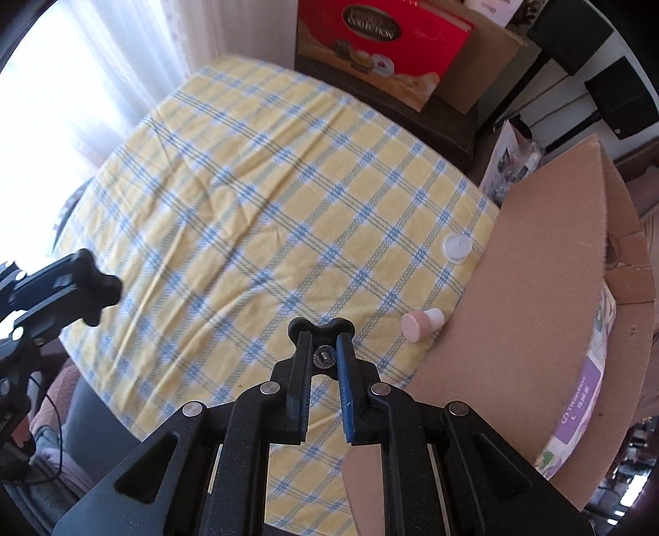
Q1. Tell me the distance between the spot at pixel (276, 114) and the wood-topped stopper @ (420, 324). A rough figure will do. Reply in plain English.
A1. About 0.23 metres, straight-line.

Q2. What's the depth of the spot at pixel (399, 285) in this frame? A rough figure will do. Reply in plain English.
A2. Roughly 0.20 metres.

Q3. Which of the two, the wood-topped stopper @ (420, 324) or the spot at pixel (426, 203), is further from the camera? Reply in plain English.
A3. The spot at pixel (426, 203) sits farther back.

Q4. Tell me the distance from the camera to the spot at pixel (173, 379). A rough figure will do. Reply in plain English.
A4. It's 0.17 metres away.

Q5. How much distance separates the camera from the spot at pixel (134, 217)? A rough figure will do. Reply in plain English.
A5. I'd estimate 0.18 metres.

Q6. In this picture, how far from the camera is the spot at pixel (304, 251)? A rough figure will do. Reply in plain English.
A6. That's 0.20 metres.

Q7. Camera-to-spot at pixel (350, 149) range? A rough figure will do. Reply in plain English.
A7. 0.21 metres.

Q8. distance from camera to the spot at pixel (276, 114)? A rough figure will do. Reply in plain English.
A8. About 0.21 metres.

